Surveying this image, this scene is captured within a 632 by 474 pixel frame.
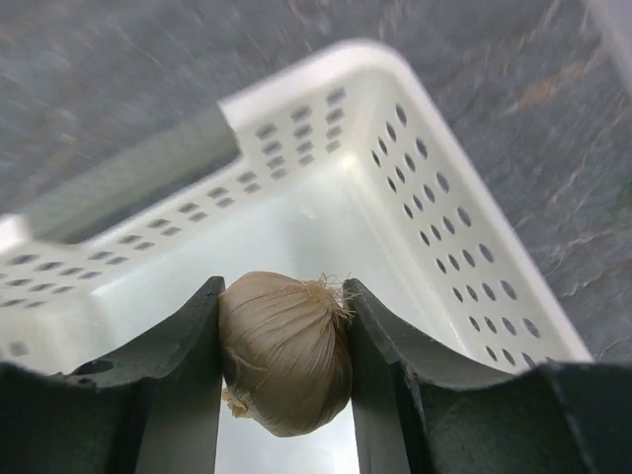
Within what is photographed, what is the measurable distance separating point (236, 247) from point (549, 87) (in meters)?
0.19

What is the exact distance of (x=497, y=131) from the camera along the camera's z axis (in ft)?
0.78

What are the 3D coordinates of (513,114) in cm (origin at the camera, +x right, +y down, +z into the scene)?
(10.8, -6.7, 23.8)

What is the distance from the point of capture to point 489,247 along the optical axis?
15.1 centimetres

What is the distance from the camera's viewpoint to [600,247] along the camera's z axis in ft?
0.75

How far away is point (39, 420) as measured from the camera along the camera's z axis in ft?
0.13

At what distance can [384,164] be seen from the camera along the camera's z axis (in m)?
0.20

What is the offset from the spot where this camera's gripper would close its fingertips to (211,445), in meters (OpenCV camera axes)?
(-0.018, 0.038, -0.038)

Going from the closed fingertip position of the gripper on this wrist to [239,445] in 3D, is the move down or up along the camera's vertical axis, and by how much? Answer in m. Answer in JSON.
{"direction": "down", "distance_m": 0.085}

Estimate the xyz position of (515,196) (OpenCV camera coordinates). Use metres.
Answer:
(0.105, -0.022, 0.231)

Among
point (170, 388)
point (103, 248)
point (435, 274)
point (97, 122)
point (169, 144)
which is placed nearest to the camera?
point (170, 388)

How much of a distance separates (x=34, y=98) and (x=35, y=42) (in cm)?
3.5

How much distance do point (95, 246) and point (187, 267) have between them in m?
0.06

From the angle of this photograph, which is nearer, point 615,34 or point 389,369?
point 389,369

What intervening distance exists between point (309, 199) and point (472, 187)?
97mm

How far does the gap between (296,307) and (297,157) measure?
0.322 ft

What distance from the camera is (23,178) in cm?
22.7

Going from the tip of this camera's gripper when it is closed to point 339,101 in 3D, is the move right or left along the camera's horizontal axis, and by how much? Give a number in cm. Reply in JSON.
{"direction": "right", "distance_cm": 1.9}

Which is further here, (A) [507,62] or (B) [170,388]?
(A) [507,62]

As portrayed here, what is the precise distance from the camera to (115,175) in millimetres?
143

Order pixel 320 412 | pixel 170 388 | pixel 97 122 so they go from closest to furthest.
pixel 170 388, pixel 320 412, pixel 97 122

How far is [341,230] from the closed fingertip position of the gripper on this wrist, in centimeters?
8.0

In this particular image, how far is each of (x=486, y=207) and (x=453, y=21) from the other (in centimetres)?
15.4

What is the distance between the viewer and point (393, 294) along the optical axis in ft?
0.72

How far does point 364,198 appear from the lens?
0.23 m

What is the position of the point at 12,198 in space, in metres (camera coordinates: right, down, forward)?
(-0.168, -0.021, 0.225)
